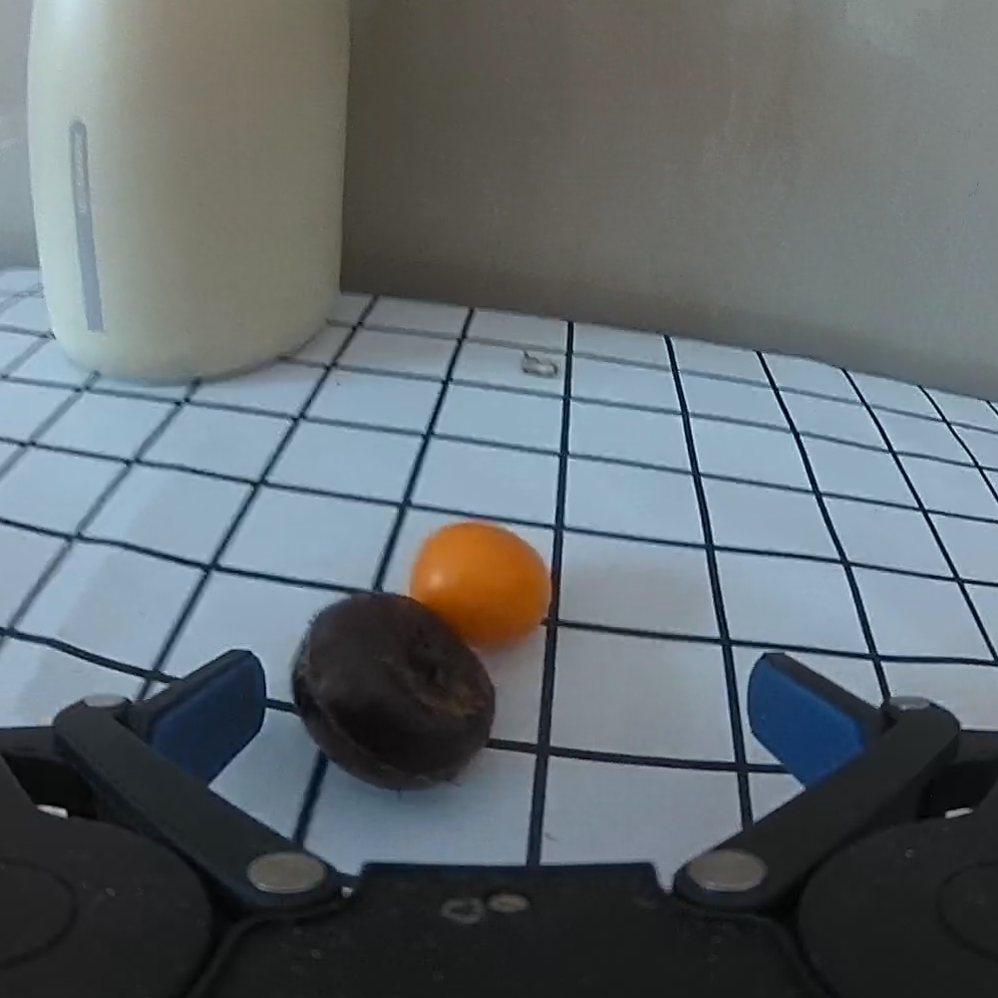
Please state where the cream thermos jug is relative to the camera as three numbers (x, y, z) in cm, using axes x right, y down, z forward.
[-10.5, -15.5, 19.2]
